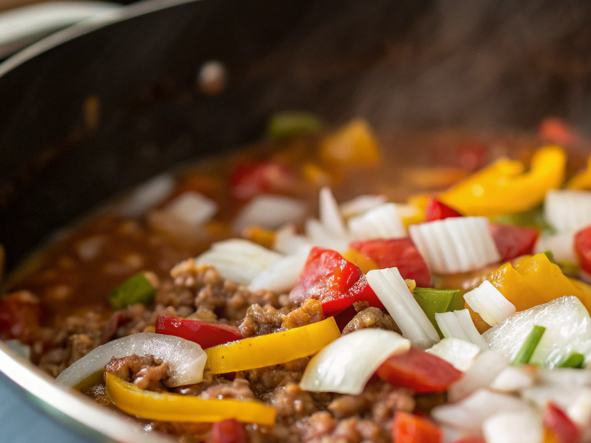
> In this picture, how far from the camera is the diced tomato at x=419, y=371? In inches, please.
The diced tomato at x=419, y=371 sits about 12 in away.
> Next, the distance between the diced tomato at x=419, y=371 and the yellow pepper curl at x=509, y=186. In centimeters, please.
Looks like 16 cm.
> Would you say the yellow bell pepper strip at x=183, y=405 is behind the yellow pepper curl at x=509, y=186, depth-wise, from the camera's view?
No
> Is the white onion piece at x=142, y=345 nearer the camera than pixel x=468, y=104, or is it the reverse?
The white onion piece at x=142, y=345 is in front.
